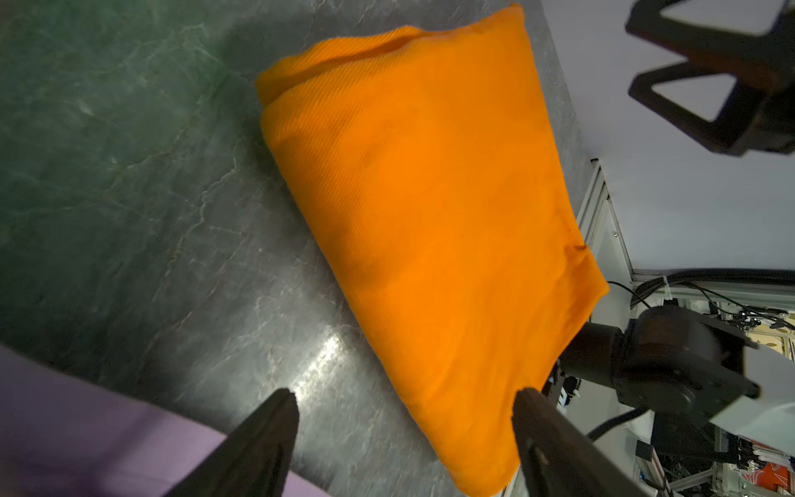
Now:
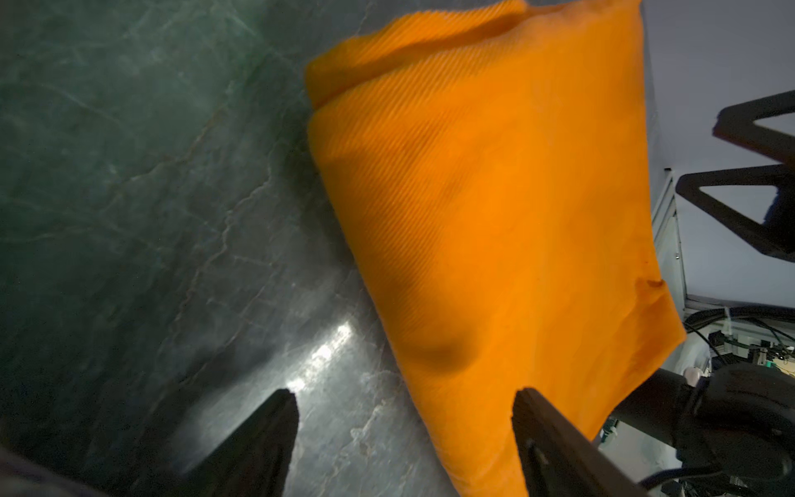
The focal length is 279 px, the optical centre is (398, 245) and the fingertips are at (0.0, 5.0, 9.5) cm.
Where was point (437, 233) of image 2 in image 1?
[361, 189]
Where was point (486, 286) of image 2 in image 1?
[409, 235]
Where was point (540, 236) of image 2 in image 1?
[456, 202]
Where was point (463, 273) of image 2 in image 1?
[387, 221]
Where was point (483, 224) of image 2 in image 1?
[398, 187]
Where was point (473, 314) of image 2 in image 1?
[400, 254]
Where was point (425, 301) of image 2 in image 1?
[359, 242]
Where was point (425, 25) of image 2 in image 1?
[337, 46]
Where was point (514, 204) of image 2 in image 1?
[425, 174]
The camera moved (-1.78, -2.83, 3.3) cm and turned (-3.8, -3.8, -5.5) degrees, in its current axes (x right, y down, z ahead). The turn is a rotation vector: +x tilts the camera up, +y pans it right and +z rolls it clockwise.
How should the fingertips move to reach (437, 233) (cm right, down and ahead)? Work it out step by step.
Match in image 1: (361, 189)
Lens distortion: small
Corrected for the turn = (361, 189) rotated by (3.8, 3.8, 5.5) degrees = (386, 167)
Shift in y = 167 - 233 = -66 px
Pixels from centre = 167 - 245 = -78 px
Depth = (focal length * move down - pixels from centre * move ahead) / shift = (279 * (-2.83) - (-78) * 3.3) / (-66) = (-789.57 - (-257.4)) / (-66) = -532.17 / (-66) = 8.1 cm
Right of the camera = (x - centre x) * depth / focal length = (437 - 398) * 8.1 / 279 = 1.1 cm
Down from the camera = (y - centre y) * depth / focal length = (233 - 245) * 8.1 / 279 = -0.3 cm
Offset = (right, down, depth) - fingertips = (1.1, -0.3, 8.1) - (0.0, 5.0, 9.5) = (1.1, -5.3, -1.4) cm
Between the fingers? no
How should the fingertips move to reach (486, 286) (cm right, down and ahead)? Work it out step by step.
Match in image 1: (409, 235)
Lens distortion: small
Corrected for the turn = (409, 235) rotated by (3.8, 3.8, 5.5) degrees = (429, 218)
Shift in y = 218 - 286 = -68 px
Pixels from centre = 218 - 245 = -27 px
Depth = (focal length * move down - pixels from centre * move ahead) / shift = (279 * (-2.83) - (-27) * 3.3) / (-68) = (-789.57 - (-89.1)) / (-68) = -700.47 / (-68) = 10.3 cm
Right of the camera = (x - centre x) * depth / focal length = (486 - 398) * 10.3 / 279 = 3.2 cm
Down from the camera = (y - centre y) * depth / focal length = (286 - 245) * 10.3 / 279 = 1.5 cm
Offset = (right, down, depth) - fingertips = (3.2, 1.5, 10.3) - (0.0, 5.0, 9.5) = (3.2, -3.5, 0.8) cm
Between the fingers? no
